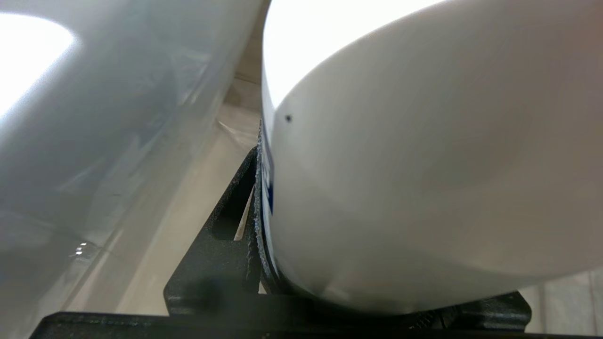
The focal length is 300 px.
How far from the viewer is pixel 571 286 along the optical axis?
0.429 m

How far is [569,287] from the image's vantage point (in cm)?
42.9

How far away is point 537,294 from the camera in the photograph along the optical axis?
0.421 m

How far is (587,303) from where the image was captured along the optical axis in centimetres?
42.0
